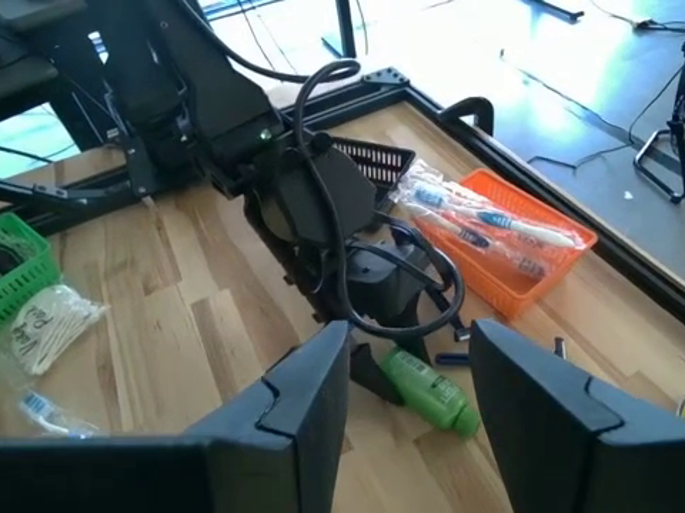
Looking at this photo, what's the depth of the spot at pixel (560, 90) in centimeters? A rough figure will do. Say it as you would aloud. Answer: two hundred twenty-nine centimetres
So how far away from us is the spot at pixel (621, 49) in this picture in centimeters? A rough figure will do. Say it as you would aloud. Answer: two hundred forty-nine centimetres
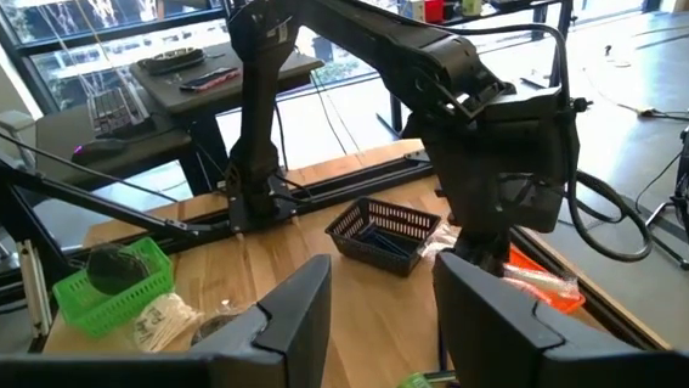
Looking at this photo, what's the depth of the spot at pixel (491, 46) in centimeters? A rough figure will do. Say it as you would aloud. Answer: three hundred ninety-six centimetres
So how far away from us is the spot at pixel (654, 290) in this picture in centimeters? A rough figure will do. Say it as you would aloud. Answer: one hundred forty-nine centimetres
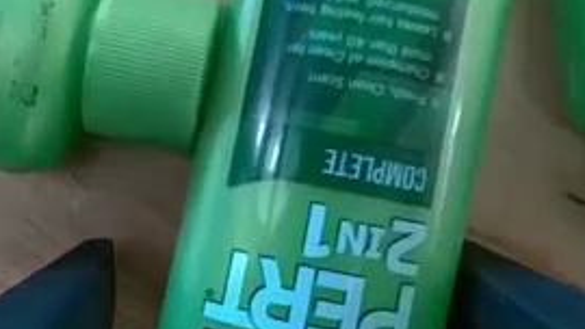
Looking at this photo, what's the depth of the spot at pixel (37, 35) in centimeters? A rough figure will do. Say it as you would aloud. Answer: eight centimetres
So how far away from us is the spot at pixel (61, 301) in this picture in centimeters? A rough figure will do. Say it as you would aloud. Answer: eight centimetres
